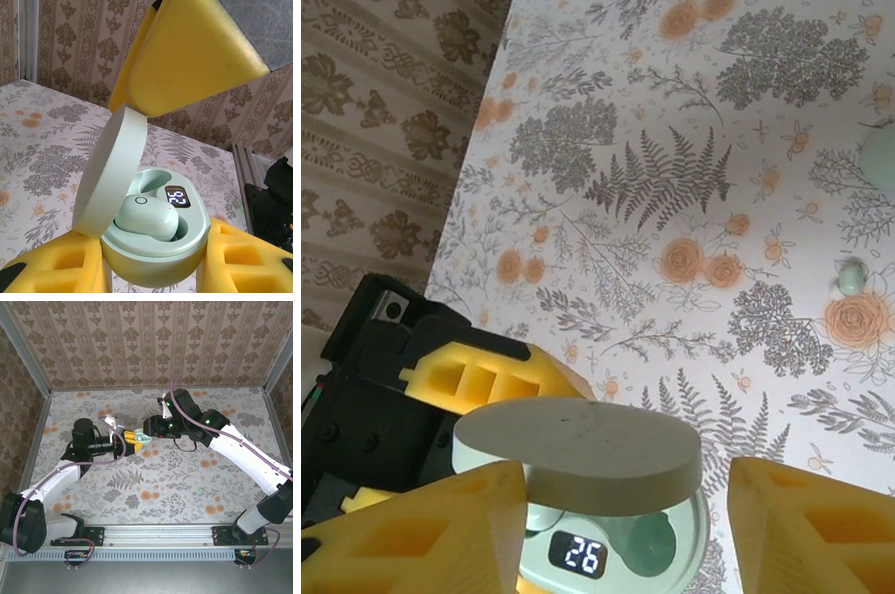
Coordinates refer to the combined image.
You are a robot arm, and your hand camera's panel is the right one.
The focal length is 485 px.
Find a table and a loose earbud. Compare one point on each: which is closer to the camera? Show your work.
Table: pixel (593, 210), depth ≈ 48.7 cm
Loose earbud: pixel (852, 278), depth ≈ 32.6 cm
Depths: 32.6 < 48.7
Closer to the camera: loose earbud
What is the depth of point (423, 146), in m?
0.659
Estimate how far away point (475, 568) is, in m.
0.064
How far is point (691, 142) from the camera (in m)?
0.434
